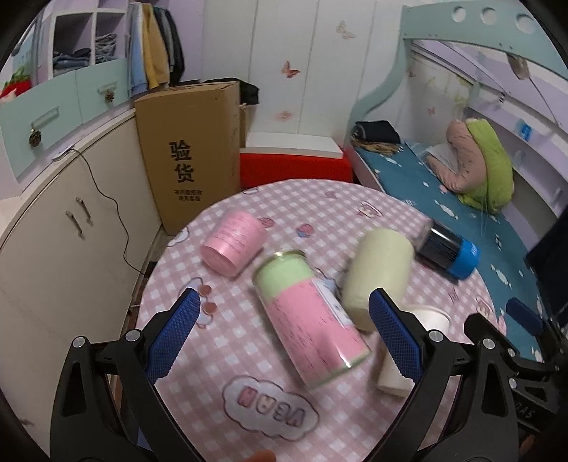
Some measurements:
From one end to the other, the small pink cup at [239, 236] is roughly 8 cm.
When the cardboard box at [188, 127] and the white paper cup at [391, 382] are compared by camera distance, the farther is the cardboard box.
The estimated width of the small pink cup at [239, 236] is 6 cm.
